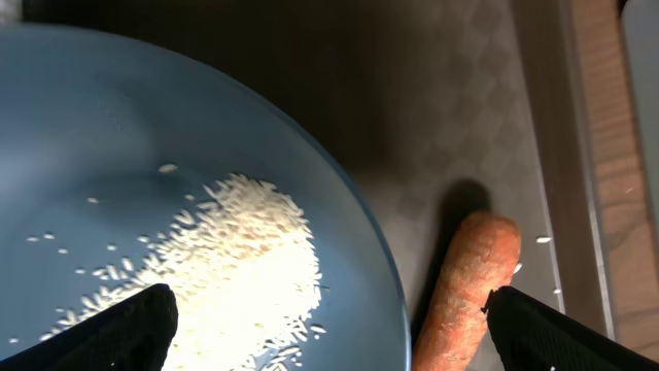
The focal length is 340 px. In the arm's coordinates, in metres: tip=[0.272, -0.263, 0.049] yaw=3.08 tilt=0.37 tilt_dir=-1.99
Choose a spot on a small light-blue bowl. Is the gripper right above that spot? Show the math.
Small light-blue bowl: pixel (117, 108)
Going straight down, the gripper lands at: (313, 250)
Gap right in the image ~ -0.074 m
Gap up in the image ~ 0.058 m
Image right, in the arm's axes = (cos(yaw), sin(yaw)) = (cos(3.08), sin(3.08)) = (-0.998, 0.062)
Image up, in the arm's axes = (-sin(yaw), cos(yaw)) = (-0.062, -0.998)
Move = gap right * image right + gap up * image up = -0.074 * (-0.998, 0.062) + 0.058 * (-0.062, -0.998) = (0.070, -0.062) m
Target = tip + move = (0.272, -0.263) + (0.070, -0.062) = (0.342, -0.325) m
Distance to move = sqrt(0.070**2 + (-0.062)**2) = 0.094 m
Lined up (within 0.02 m)? 0.094 >= 0.02, so no
